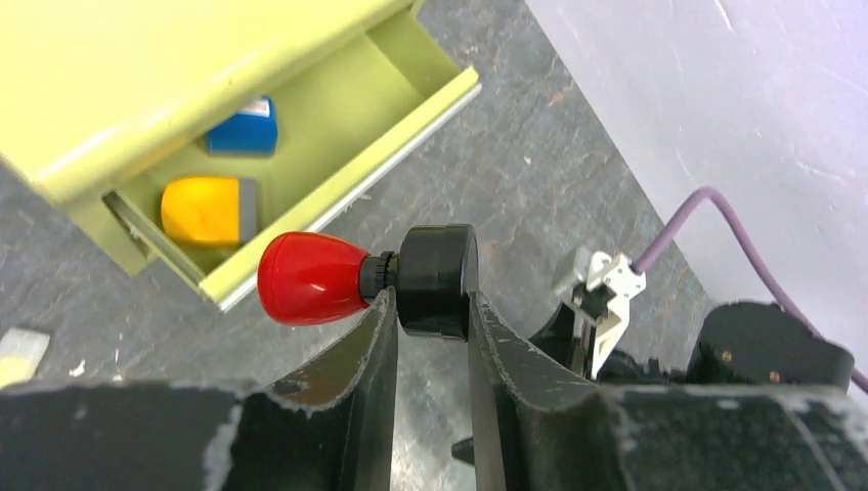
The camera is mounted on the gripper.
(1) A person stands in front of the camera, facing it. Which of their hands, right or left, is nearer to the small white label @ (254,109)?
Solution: right
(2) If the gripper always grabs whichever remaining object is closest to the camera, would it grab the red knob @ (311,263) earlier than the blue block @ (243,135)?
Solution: yes
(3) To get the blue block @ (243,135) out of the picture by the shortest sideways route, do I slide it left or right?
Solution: left
